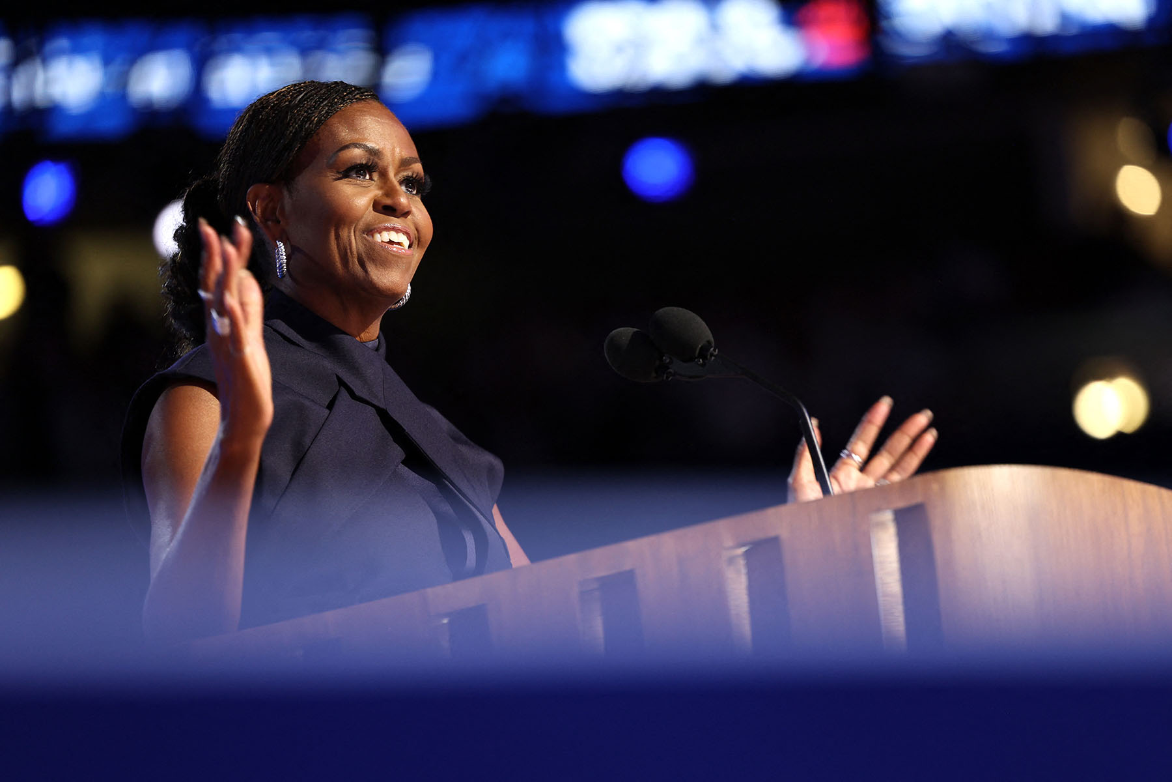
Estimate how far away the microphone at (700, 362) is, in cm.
480.7
